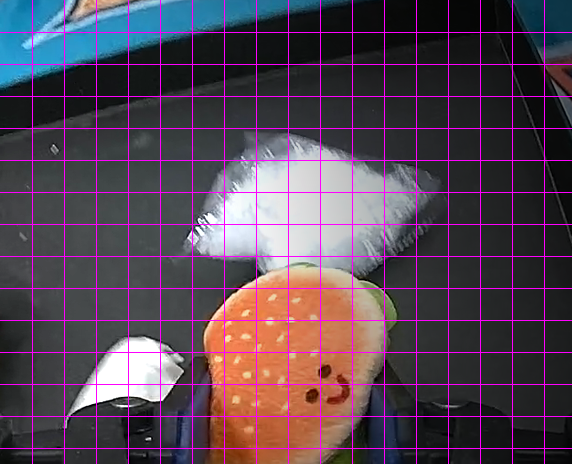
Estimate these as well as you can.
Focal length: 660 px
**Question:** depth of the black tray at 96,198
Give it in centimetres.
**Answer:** Approx. 30.2 centimeters.

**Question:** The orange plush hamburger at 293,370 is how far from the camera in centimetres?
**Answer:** Approx. 12.7 centimeters.

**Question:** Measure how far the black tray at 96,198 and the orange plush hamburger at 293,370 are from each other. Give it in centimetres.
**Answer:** Approx. 20.2 centimeters.

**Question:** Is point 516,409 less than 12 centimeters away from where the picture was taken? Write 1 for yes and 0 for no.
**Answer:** 0

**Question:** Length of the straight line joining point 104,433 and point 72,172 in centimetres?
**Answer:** Approx. 25.3 centimeters.

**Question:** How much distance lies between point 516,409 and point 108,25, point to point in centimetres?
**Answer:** Approx. 36.3 centimeters.

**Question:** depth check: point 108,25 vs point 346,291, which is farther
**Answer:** Point 108,25.

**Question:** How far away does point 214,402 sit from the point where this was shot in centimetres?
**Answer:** Approx. 12.7 centimeters.

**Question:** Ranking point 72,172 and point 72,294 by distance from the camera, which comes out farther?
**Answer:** Point 72,172.

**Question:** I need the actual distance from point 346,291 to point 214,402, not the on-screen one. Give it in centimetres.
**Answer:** Approx. 3.5 centimeters.

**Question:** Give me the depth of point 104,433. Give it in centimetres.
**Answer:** Approx. 8.7 centimeters.

